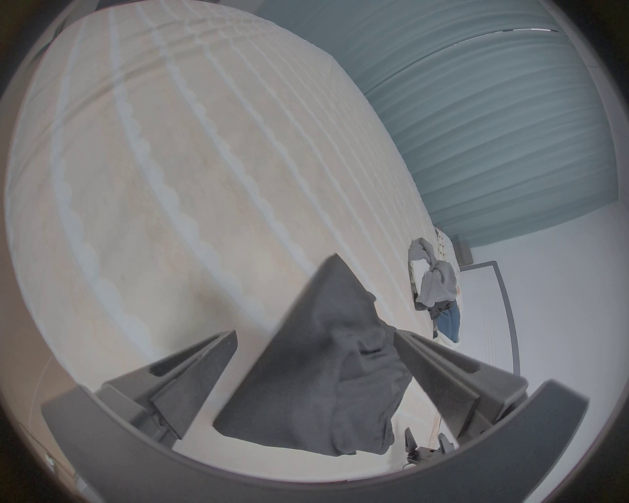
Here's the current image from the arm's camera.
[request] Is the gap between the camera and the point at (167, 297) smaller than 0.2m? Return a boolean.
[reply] true
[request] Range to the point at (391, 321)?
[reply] Its depth is about 0.310m.
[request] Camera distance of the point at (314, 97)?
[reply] Maybe 0.318m.
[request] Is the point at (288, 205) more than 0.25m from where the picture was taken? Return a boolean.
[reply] false
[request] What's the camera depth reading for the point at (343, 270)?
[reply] 0.205m, roughly.
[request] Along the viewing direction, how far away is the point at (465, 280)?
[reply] 1.095m, roughly.
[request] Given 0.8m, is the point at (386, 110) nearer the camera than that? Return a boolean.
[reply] false
